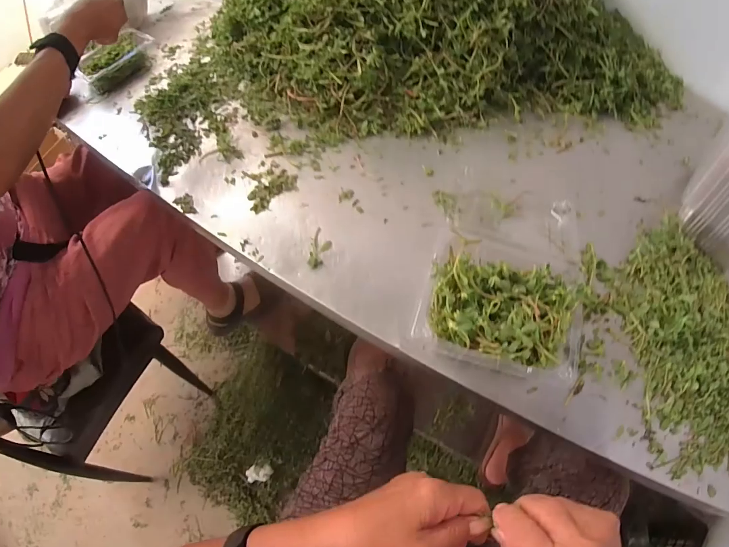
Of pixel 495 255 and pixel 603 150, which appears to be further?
pixel 603 150

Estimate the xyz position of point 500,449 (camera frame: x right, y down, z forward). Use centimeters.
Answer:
(26.4, 35.6, 74.9)

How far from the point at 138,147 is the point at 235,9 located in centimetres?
26.2

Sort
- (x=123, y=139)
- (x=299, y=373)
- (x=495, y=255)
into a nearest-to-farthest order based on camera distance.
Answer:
(x=495, y=255) < (x=123, y=139) < (x=299, y=373)

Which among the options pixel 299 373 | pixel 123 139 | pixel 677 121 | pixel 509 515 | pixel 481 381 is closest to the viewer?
pixel 509 515

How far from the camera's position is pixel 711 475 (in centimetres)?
26.5

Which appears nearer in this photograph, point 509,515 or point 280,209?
point 509,515

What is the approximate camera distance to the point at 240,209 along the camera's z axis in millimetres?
402

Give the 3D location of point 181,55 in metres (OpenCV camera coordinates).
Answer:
(-0.313, -0.349, 0.566)

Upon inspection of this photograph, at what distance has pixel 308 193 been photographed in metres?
0.415

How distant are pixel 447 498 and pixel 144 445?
106.8 cm

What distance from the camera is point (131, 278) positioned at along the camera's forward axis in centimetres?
58.3

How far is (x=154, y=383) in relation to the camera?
1.044m

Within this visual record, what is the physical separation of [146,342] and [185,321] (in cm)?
47.3

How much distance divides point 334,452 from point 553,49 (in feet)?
2.031

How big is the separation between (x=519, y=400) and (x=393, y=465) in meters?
0.217

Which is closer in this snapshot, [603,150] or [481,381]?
[481,381]

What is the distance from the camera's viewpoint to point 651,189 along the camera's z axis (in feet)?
1.444

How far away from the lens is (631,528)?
732 mm

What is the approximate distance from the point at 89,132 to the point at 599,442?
27.86 inches

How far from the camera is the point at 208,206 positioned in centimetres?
40.5

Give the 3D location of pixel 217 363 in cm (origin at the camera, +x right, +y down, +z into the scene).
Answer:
(-42.0, 24.9, 110.1)

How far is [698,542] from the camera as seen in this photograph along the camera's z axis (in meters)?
0.555
